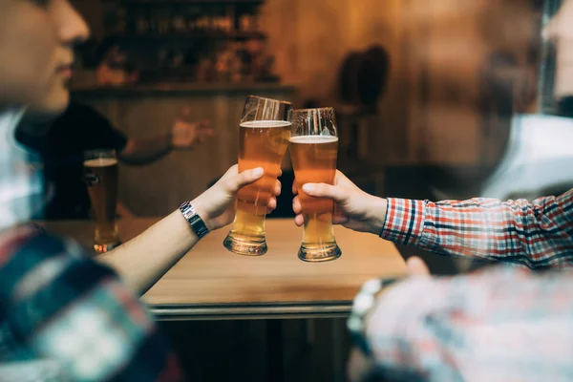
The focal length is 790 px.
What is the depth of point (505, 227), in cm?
117.2
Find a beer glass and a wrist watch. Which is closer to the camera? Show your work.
Beer glass: pixel (254, 155), depth ≈ 106.6 cm
Wrist watch: pixel (364, 309), depth ≈ 83.9 cm
Comparison: 83.9 < 106.6
Answer: wrist watch
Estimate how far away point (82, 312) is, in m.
0.767
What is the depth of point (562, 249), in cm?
113.8
